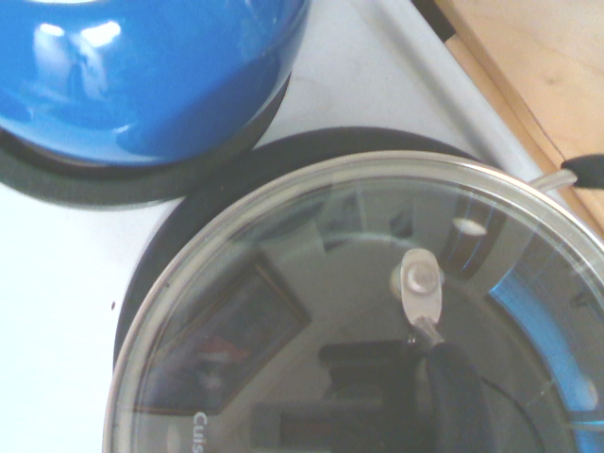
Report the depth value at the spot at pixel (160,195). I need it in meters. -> approx. 0.280 m
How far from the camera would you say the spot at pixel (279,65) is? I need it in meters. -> approx. 0.220 m
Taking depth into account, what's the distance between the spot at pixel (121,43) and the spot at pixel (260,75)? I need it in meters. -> approx. 0.053 m
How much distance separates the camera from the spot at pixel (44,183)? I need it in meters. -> approx. 0.271 m
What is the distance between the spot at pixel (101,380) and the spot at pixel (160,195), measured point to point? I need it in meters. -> approx. 0.093 m
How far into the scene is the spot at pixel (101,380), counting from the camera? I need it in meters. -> approx. 0.276 m
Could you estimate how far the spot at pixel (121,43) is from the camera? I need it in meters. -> approx. 0.179 m
